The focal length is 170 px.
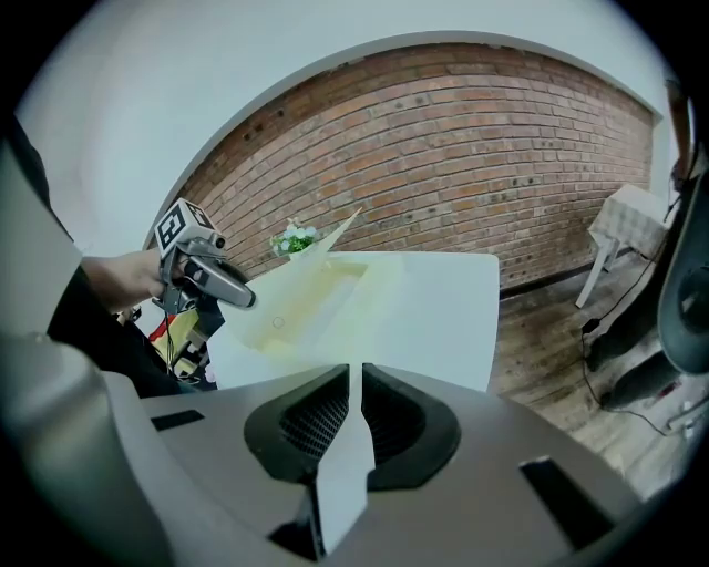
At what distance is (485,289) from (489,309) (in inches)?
1.98

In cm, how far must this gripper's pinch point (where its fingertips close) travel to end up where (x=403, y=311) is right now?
23.8

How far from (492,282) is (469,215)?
1.946 feet

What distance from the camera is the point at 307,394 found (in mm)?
69

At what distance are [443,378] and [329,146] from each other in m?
0.835

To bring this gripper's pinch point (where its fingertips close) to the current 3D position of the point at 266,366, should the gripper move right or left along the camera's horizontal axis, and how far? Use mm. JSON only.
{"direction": "left", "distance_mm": 200}

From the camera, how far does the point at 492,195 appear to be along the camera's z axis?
24.15 inches

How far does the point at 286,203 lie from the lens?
747 millimetres

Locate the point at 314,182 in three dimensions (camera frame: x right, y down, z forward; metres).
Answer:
(-0.193, -0.457, 0.679)

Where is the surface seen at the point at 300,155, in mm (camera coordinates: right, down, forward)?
(-245, -557, 608)

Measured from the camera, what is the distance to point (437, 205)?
690 mm

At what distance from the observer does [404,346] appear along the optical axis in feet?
0.869

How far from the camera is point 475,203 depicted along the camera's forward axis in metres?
0.652

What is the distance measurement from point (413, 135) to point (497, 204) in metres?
0.517

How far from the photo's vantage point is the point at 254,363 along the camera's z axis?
1.155 ft

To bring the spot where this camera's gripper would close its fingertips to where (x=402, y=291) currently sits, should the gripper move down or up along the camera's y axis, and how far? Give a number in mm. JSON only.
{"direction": "up", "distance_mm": 34}

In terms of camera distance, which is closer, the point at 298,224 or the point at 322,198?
the point at 298,224

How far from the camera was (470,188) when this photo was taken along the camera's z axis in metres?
0.618

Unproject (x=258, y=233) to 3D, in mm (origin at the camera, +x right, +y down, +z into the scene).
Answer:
(-560, -286, 857)

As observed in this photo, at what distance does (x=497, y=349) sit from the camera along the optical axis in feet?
2.529

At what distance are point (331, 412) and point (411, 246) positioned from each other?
84.9 cm

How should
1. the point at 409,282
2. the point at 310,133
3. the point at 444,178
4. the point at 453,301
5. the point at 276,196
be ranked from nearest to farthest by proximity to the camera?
the point at 453,301
the point at 409,282
the point at 310,133
the point at 444,178
the point at 276,196

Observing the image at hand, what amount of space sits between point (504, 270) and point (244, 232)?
159.8 cm

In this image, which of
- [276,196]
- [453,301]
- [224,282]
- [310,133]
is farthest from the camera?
[276,196]

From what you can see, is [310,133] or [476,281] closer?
[476,281]

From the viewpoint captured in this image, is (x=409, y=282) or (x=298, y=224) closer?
(x=409, y=282)

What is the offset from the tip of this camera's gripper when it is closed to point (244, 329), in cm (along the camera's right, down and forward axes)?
(-15.6, 1.4, 10.6)
